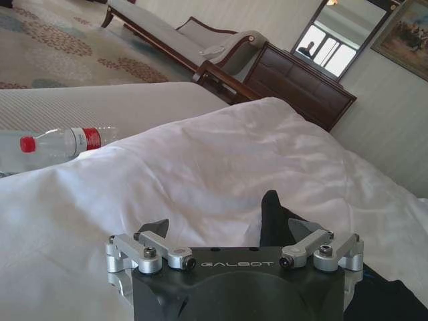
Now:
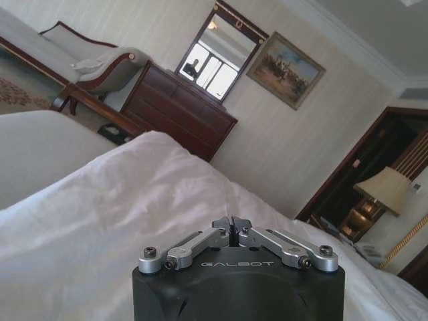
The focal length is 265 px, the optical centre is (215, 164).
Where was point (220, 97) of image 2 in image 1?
[337, 76]
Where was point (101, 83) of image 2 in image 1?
[224, 65]
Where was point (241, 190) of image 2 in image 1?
[358, 157]
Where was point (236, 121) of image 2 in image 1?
[355, 98]
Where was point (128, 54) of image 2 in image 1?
[248, 37]
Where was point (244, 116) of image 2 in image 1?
[365, 94]
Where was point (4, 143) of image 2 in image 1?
[168, 99]
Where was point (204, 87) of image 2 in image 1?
[320, 66]
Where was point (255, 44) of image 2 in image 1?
[384, 12]
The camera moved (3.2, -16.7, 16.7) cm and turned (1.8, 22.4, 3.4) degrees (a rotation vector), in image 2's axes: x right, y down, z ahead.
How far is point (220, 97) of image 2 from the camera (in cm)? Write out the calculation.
In image 1: (337, 76)
Lens distortion: small
Without the rotation = (337, 76) rotated by (-1.8, -22.4, -3.4) degrees = (221, 89)
Shift in y = 89 - 97 = -8 px, too small to triangulate
Estimated depth ~ 332.6 cm
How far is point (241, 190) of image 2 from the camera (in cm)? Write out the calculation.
In image 1: (358, 157)
Lens distortion: small
Without the rotation = (358, 157) rotated by (-1.8, -22.4, -3.4) degrees = (242, 161)
Shift in y = 161 - 190 = -29 px
Pixels from centre = 161 - 164 = -3 px
Depth = (focal length * move down - pixels from centre * move ahead) / shift = (265 * (-16.7) - (-3) * 16.7) / (-29) = (-4425.5 - (-50.1)) / (-29) = -4375.4 / (-29) = 150.9 cm
